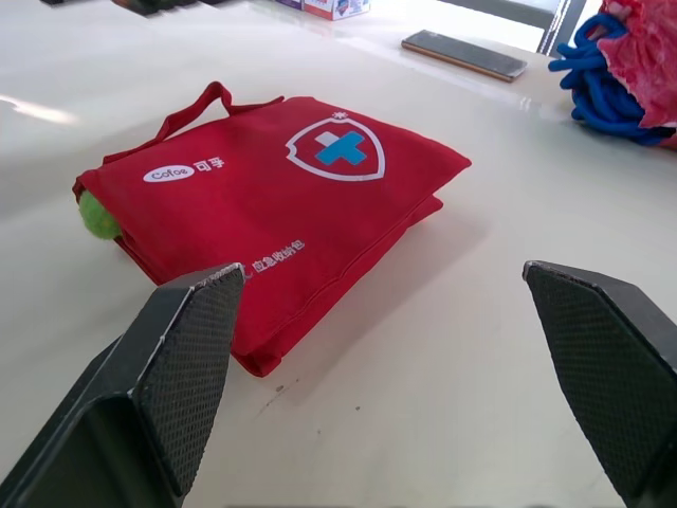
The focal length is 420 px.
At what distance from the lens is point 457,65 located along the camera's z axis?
20.22 inches

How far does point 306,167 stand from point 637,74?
31.3cm

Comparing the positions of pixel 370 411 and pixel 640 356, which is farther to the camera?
pixel 370 411

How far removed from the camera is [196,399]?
7.2 cm

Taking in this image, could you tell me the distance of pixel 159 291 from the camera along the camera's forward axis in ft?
0.251

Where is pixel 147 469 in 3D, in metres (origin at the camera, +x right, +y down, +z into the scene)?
(-0.030, 0.033, 0.062)

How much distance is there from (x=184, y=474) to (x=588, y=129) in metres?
0.475

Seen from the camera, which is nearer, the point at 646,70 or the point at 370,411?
the point at 370,411

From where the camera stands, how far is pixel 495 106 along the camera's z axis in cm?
43.7

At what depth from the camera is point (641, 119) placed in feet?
1.187

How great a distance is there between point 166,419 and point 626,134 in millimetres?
462

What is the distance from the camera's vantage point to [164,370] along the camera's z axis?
6.2 centimetres

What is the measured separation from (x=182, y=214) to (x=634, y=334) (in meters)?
0.196

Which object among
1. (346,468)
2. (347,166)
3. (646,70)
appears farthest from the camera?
(646,70)

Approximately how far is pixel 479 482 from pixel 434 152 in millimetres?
181

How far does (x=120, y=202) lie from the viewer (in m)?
0.215

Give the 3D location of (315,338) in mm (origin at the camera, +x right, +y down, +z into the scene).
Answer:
(-13, 43, 211)

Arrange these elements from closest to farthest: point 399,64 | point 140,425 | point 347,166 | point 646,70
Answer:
point 140,425 → point 347,166 → point 646,70 → point 399,64

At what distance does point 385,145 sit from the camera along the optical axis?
0.260 metres

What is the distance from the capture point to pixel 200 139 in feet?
0.849

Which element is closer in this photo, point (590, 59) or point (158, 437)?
point (158, 437)

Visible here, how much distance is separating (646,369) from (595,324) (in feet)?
0.043

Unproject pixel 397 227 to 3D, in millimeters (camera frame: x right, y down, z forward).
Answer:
(30, -15, 227)
